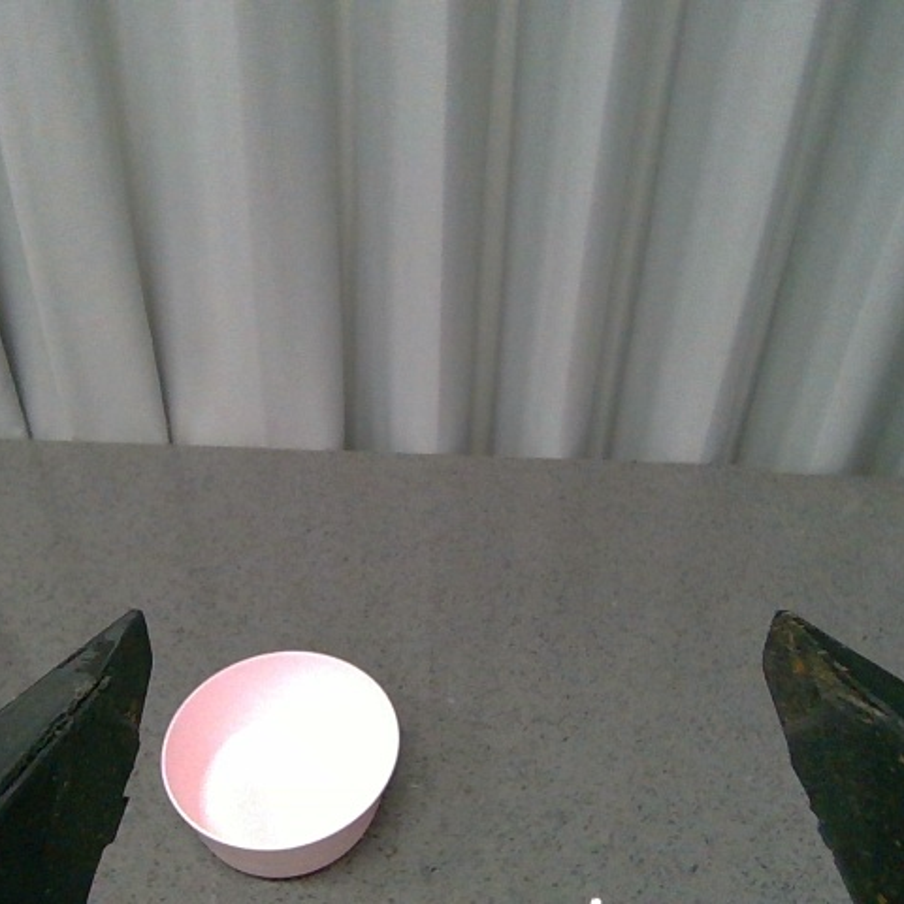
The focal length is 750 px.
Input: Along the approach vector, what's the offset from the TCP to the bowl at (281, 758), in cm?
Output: 21.1
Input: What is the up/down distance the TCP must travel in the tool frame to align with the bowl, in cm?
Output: 29.4 down
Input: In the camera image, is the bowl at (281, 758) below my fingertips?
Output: yes
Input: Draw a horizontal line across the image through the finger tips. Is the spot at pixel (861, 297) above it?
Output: yes
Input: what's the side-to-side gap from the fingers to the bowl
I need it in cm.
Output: 6.6 to the left
